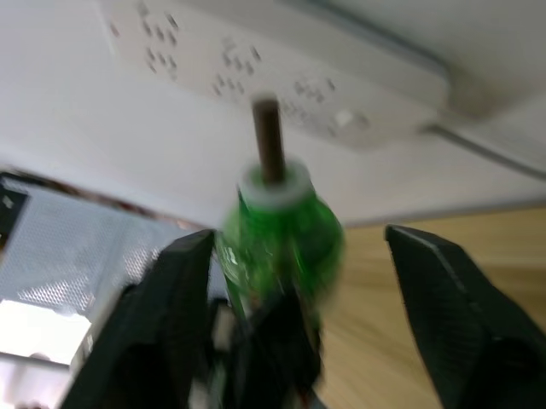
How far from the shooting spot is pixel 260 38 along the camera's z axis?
0.16 m

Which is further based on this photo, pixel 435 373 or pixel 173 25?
pixel 173 25

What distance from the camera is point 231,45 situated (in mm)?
164

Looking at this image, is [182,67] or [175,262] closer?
[175,262]

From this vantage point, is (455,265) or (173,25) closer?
(455,265)

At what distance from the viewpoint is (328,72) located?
6.69 inches

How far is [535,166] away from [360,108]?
15.3cm

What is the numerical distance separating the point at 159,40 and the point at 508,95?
20.0 cm

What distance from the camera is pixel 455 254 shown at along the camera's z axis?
76mm

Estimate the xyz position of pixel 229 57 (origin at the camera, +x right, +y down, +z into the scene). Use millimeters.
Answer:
(-23, -75, 174)

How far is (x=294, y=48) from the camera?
0.16 metres

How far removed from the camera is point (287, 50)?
6.34 inches

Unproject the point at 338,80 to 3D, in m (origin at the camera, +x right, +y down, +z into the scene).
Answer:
(0.034, -0.063, 0.174)

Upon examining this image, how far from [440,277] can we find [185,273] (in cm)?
5.8

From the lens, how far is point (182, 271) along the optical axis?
0.08 m

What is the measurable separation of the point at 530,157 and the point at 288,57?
7.60 inches

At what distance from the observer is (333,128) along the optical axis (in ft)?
0.72
